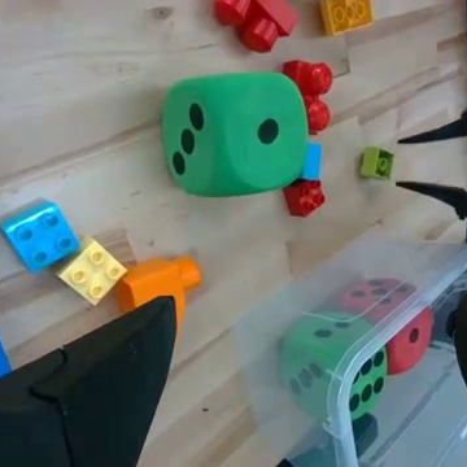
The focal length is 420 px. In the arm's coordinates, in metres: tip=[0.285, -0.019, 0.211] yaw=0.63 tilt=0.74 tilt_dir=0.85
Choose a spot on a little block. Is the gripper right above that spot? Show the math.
Little block: at (91, 271)
Going straight down, the gripper lands at: (62, 215)
Offset right in the image ≈ 0.009 m
Offset up in the image ≈ -0.035 m
Image right, in the arm's axes = (cos(yaw), sin(yaw)) = (cos(0.63), sin(0.63)) = (0.808, 0.589)
Image up, in the arm's axes = (-sin(yaw), cos(yaw)) = (-0.589, 0.808)
Move = offset right · image right + offset up · image up = 0.009 · (0.808, 0.589) + (-0.035) · (-0.589, 0.808) = (0.028, -0.023) m
Goal = tip + move = (0.285, -0.019) + (0.028, -0.023) = (0.313, -0.042) m
Distance to move = √(0.028² + (-0.023)²) = 0.036 m
Lined up (within 0.02 m)? 0.036 ≥ 0.02, so no
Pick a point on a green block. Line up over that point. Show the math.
Green block: at (235, 127)
Going straight down, the gripper lands at: (62, 215)
Offset right in the image ≈ 0.084 m
Offset up in the image ≈ 0.055 m
Image right, in the arm's axes = (cos(yaw), sin(yaw)) = (cos(0.63), sin(0.63)) = (0.808, 0.589)
Image up, in the arm's axes = (-sin(yaw), cos(yaw)) = (-0.589, 0.808)
Move = offset right · image right + offset up · image up = 0.084 · (0.808, 0.589) + 0.055 · (-0.589, 0.808) = (0.035, 0.094) m
Goal = tip + move = (0.285, -0.019) + (0.035, 0.094) = (0.320, 0.075) m
Distance to move = √(0.035² + 0.094²) = 0.100 m
Lined up to begin with (within 0.02 m)? 0.100 ≥ 0.02, so no
